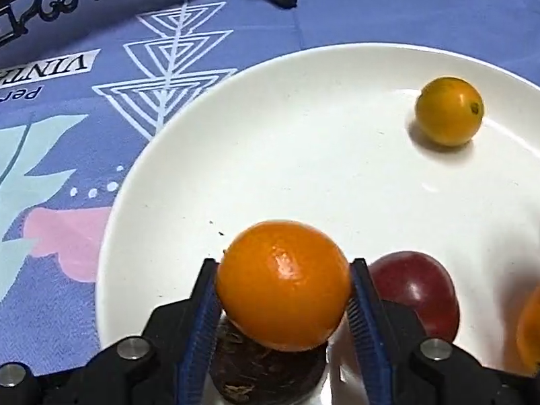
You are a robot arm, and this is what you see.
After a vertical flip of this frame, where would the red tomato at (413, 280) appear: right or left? Right
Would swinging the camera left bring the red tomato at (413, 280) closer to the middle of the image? No
